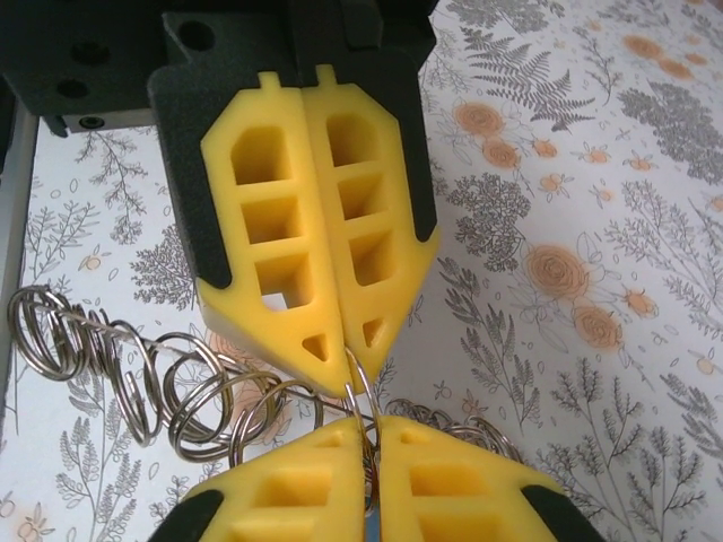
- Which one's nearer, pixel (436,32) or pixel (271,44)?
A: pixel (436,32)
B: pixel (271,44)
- B
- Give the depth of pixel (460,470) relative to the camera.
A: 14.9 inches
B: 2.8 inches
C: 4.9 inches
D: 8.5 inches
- B
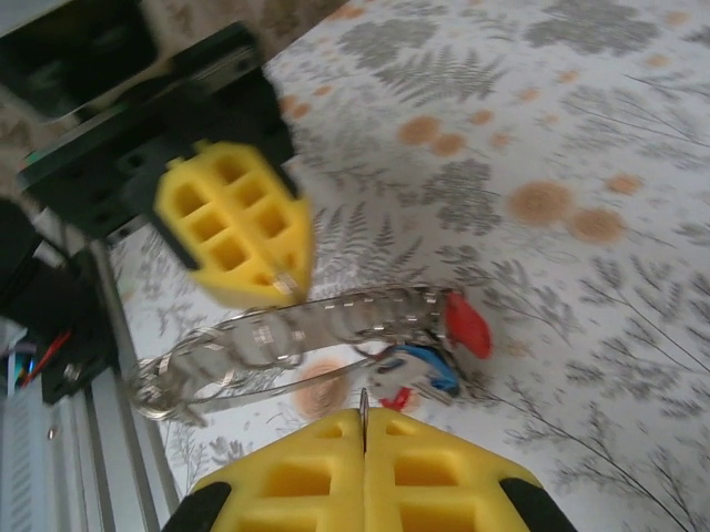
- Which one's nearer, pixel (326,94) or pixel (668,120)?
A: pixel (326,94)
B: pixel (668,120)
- B
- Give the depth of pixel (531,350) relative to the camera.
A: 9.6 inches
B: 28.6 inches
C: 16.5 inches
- A
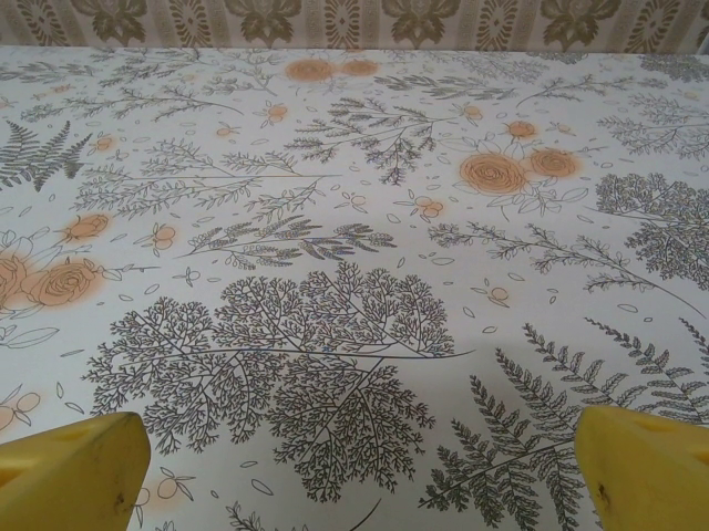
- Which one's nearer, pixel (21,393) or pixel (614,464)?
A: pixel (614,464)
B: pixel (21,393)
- A
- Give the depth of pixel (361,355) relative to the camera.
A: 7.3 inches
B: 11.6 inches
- A
